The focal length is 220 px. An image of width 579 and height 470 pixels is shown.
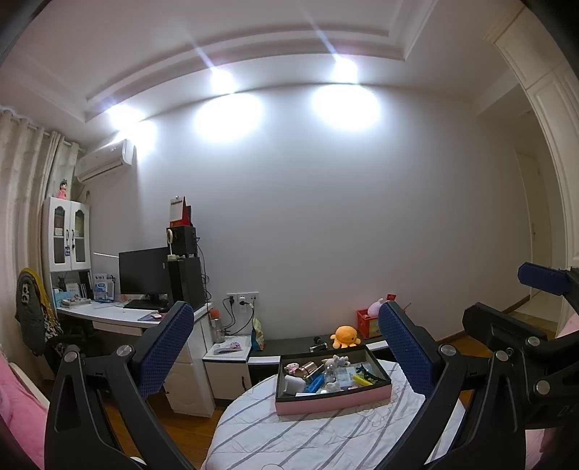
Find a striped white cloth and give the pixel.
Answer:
[290,434]

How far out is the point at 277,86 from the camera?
170.3 centimetres

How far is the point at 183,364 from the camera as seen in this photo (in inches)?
41.88

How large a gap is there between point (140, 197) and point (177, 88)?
40.67 inches

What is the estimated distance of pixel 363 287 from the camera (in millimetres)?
1591

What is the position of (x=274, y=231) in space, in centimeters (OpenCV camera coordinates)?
(-6.6, -4.4, 162.7)

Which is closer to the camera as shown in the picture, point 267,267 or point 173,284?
point 173,284

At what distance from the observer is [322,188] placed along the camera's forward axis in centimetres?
163.7

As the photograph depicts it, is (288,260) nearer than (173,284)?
No

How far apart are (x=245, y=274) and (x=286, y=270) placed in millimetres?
303

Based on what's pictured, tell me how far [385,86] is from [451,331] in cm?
246.6

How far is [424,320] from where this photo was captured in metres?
1.558

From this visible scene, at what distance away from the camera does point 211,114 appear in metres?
1.703

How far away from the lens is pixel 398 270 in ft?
5.219

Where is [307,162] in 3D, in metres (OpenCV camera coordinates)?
(0.182, -0.587, 1.652)

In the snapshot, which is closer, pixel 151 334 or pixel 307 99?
pixel 151 334

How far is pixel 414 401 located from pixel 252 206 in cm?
153.3

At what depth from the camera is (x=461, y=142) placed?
1624 mm
